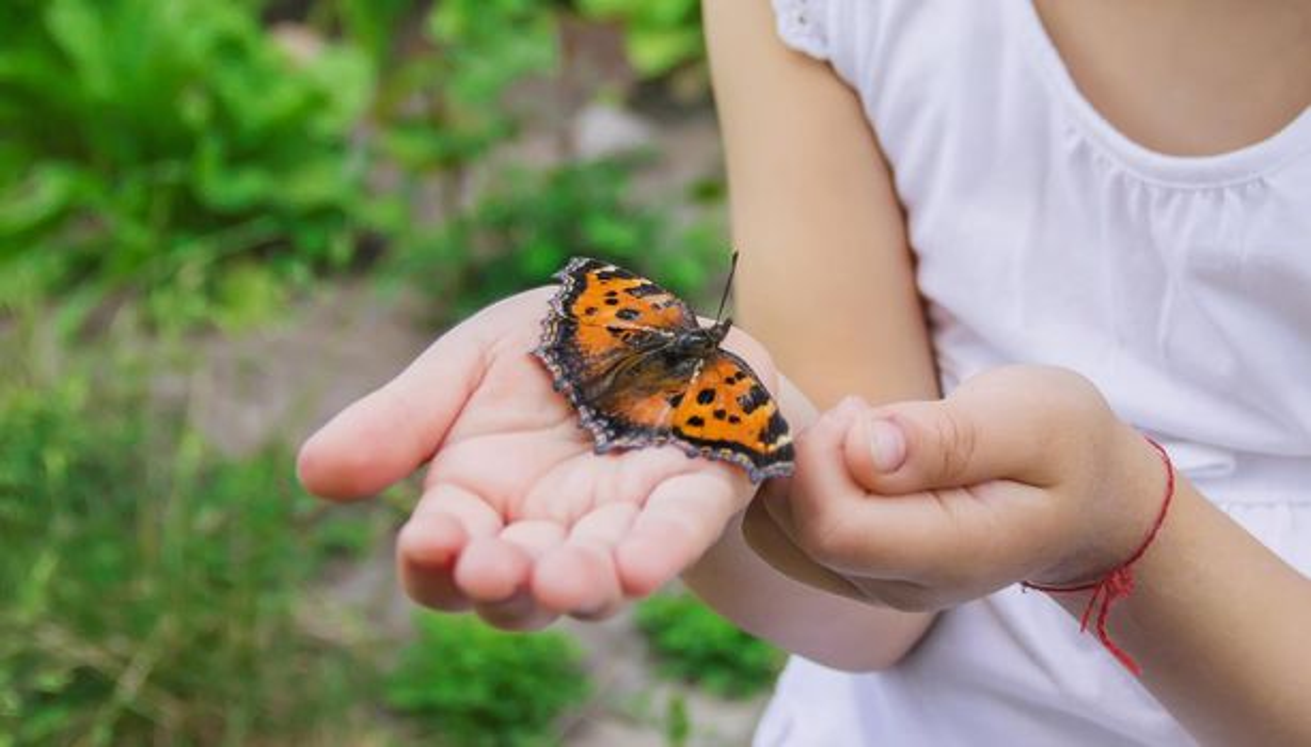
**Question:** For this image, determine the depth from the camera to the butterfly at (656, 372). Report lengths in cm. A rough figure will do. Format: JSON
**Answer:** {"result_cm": 52}

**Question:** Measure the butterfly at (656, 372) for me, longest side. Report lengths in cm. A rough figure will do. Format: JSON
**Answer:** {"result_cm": 6}

